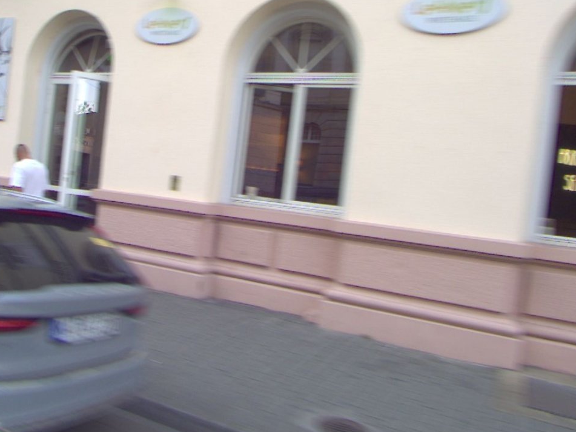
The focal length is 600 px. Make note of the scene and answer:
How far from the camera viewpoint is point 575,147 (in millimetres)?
11794

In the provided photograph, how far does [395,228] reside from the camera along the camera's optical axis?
6.78m

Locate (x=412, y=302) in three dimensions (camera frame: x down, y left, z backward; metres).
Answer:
(0.88, -1.29, -6.73)

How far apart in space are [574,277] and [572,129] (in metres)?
6.14

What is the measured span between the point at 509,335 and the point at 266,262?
278 centimetres

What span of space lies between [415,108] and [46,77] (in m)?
5.88

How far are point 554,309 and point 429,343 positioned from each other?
1239 mm

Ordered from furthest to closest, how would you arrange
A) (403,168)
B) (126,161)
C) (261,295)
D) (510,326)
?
(126,161)
(261,295)
(403,168)
(510,326)

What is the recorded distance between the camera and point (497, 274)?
21.2ft

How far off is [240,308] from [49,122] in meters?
4.61

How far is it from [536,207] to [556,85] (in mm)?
1220

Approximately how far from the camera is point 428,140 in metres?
6.74

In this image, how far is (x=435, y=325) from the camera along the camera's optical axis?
656 cm

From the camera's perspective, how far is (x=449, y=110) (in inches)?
262

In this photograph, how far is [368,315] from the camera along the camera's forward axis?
679 centimetres

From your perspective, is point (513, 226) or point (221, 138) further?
point (221, 138)

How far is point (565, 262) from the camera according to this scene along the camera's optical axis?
649cm

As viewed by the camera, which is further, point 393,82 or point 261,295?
point 261,295

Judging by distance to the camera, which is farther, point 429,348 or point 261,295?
point 261,295

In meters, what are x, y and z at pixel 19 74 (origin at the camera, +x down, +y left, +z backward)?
(-2.17, 4.26, -8.90)

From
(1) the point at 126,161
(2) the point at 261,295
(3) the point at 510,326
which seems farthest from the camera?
(1) the point at 126,161

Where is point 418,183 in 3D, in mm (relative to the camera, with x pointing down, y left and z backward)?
(-336, -1364, -6779)

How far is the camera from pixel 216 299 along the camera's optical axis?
778cm
